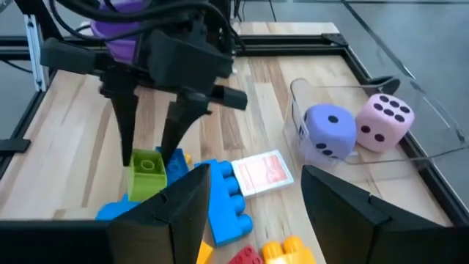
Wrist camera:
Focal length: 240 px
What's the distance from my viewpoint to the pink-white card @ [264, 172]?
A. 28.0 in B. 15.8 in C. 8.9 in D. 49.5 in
B. 15.8 in
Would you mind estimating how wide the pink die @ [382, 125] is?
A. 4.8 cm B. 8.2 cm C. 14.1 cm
B. 8.2 cm
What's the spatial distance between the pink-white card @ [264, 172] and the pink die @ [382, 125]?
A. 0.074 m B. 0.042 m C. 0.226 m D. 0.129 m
C. 0.226 m
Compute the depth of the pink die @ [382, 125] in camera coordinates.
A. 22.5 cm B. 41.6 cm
B. 41.6 cm
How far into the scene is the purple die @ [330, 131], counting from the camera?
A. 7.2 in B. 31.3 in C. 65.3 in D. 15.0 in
D. 15.0 in
